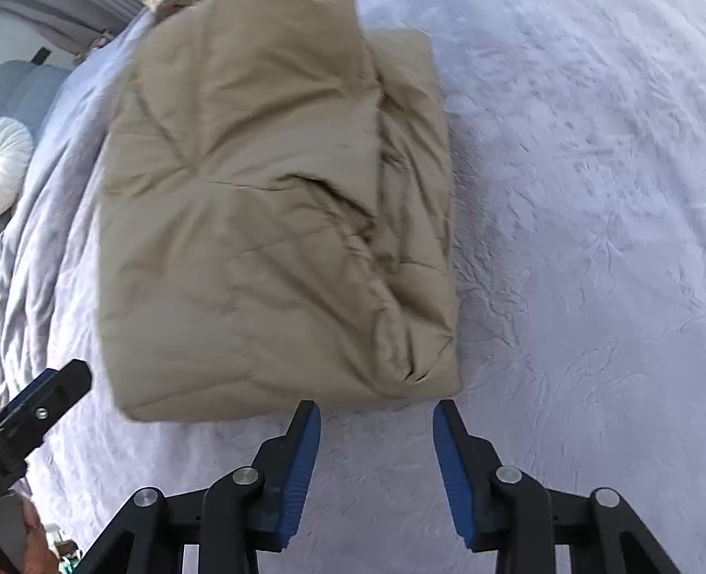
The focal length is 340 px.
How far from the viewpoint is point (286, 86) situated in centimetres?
16.3

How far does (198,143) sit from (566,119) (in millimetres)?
241

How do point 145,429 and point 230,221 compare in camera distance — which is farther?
point 145,429

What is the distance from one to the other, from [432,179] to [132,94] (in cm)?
21.7

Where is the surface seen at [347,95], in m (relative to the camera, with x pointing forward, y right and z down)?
(0.178, -0.005, -0.111)

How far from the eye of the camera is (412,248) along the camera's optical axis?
0.178m

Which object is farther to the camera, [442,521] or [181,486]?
[181,486]

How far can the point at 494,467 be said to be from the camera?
0.225 ft

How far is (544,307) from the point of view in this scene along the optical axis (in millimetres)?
178

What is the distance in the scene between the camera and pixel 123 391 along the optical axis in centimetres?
17.7

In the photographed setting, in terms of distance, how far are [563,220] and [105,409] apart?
0.532 m

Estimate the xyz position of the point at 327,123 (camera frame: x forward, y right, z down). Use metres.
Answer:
(0.171, -0.014, -0.088)

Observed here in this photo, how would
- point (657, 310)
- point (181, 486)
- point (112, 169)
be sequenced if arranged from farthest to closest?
point (181, 486) → point (112, 169) → point (657, 310)

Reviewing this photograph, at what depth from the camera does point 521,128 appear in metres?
0.204

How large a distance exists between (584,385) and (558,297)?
0.179ft

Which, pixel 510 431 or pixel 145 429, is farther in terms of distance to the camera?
pixel 145 429

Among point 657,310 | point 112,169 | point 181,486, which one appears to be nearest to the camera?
point 657,310

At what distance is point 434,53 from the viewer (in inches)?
9.60

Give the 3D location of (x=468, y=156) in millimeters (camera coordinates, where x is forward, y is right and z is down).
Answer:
(215, 77, -91)

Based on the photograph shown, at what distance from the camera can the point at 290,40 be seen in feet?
0.486

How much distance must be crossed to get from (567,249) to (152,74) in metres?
0.284

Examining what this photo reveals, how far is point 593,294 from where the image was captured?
0.549 ft

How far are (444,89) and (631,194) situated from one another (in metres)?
0.159
